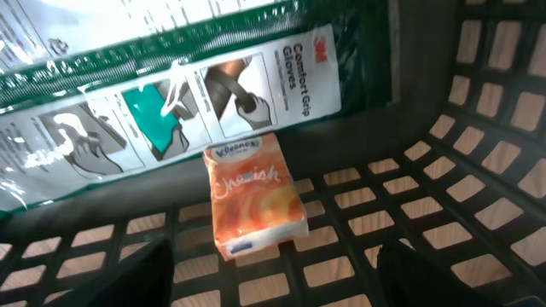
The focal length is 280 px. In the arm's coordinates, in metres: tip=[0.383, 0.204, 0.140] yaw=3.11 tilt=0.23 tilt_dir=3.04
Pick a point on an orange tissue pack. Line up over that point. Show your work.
Orange tissue pack: at (254, 196)
Going straight down, the gripper lands at: (236, 132)
Gap right in the picture ~ 0.004 m
Gap up in the picture ~ -0.020 m
Picture right, in the arm's axes = (cos(yaw), sin(yaw)) = (cos(3.11), sin(3.11)) = (-1.000, 0.032)
Picture up, in the arm's axes = (-sin(yaw), cos(yaw)) = (-0.032, -1.000)
Move = gap right * picture right + gap up * picture up = 0.004 * (-1.000, 0.032) + (-0.020) * (-0.032, -1.000) = (-0.003, 0.020) m
New position = tip + move = (0.383, 0.204) + (-0.003, 0.020) = (0.380, 0.224) m
Length of the move = sqrt((-0.003)**2 + 0.020**2) = 0.02022 m
Already lined up (within 0.02 m)? 0.02022 >= 0.02, so no
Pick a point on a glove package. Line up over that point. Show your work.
Glove package: at (171, 85)
Going straight down, the gripper lands at: (236, 132)
Gap right in the picture ~ -0.038 m
Gap up in the picture ~ 0.034 m
Picture right, in the arm's axes = (cos(yaw), sin(yaw)) = (cos(3.11), sin(3.11)) = (-1.000, 0.032)
Picture up, in the arm's axes = (-sin(yaw), cos(yaw)) = (-0.032, -1.000)
Move = gap right * picture right + gap up * picture up = -0.038 * (-1.000, 0.032) + 0.034 * (-0.032, -1.000) = (0.037, -0.035) m
New position = tip + move = (0.383, 0.204) + (0.037, -0.035) = (0.420, 0.169) m
Length of the move = sqrt(0.037**2 + (-0.035)**2) = 0.051 m
Already lined up (within 0.02 m)? 0.051 >= 0.02, so no
